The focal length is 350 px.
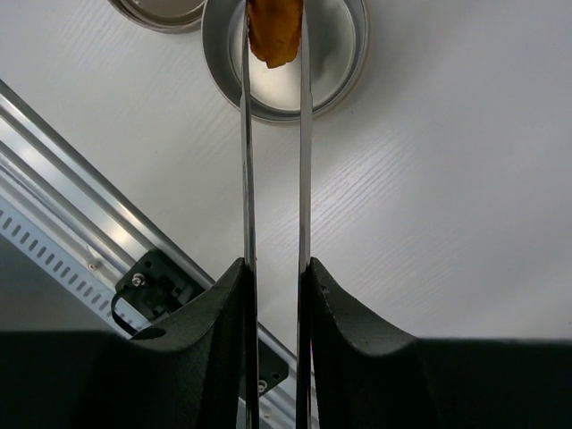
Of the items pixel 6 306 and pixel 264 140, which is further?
pixel 6 306

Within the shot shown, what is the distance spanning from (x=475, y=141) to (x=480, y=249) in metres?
0.10

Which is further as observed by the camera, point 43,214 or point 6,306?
point 6,306

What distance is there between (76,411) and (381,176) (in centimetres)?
29.2

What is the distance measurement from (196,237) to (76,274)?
0.15 m

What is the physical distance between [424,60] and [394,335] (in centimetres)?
25.4

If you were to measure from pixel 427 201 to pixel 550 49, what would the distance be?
0.14 m

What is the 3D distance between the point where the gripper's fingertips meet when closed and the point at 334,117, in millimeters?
178

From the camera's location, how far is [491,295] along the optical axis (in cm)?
32.4

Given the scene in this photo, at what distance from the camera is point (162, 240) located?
349 millimetres

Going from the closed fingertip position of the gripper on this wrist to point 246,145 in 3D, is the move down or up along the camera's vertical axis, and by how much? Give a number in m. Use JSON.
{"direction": "up", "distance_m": 0.082}

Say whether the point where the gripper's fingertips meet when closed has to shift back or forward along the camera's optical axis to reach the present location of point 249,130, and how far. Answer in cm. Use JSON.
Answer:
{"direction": "forward", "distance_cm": 14.1}

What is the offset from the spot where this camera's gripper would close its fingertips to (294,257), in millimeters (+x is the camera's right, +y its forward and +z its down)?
(12, 188, 18)

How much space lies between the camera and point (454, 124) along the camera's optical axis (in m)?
0.28

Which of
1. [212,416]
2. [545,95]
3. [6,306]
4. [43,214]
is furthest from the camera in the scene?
[6,306]

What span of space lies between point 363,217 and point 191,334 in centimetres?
25.8

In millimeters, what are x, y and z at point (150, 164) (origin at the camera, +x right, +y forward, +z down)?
(-125, 323, -49)

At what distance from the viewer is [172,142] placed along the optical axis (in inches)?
12.32

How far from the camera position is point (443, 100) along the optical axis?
0.895 feet

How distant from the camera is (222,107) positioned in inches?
11.69

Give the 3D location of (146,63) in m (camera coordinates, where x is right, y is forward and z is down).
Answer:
(-0.118, 0.292, -0.130)

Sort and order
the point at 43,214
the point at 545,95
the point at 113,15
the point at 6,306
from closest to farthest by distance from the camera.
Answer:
1. the point at 545,95
2. the point at 113,15
3. the point at 43,214
4. the point at 6,306

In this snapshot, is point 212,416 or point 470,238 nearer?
point 212,416

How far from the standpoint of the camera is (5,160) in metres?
0.34

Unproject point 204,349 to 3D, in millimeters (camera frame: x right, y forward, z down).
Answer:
(-15, 62, 23)

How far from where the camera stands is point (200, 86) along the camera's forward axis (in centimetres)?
29.3

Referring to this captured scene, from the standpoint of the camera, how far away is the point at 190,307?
0.311 ft
